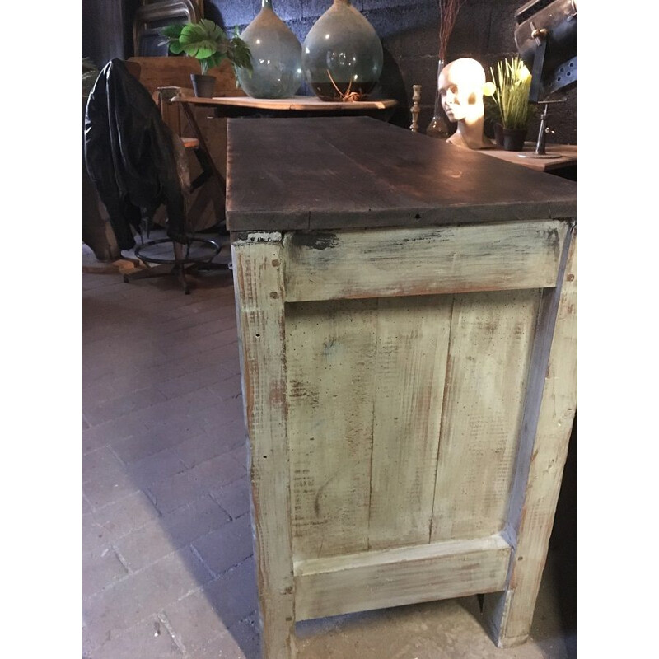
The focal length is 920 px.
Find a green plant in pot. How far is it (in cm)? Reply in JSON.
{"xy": [511, 103], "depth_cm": 296.3}
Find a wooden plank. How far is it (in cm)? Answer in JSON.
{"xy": [539, 455], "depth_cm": 206.8}
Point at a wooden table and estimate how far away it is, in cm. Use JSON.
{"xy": [273, 110], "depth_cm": 369.1}
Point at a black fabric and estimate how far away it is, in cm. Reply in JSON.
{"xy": [131, 155], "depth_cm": 358.9}
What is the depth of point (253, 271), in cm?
186.1
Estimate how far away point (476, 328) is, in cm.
200.7
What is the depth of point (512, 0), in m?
3.271
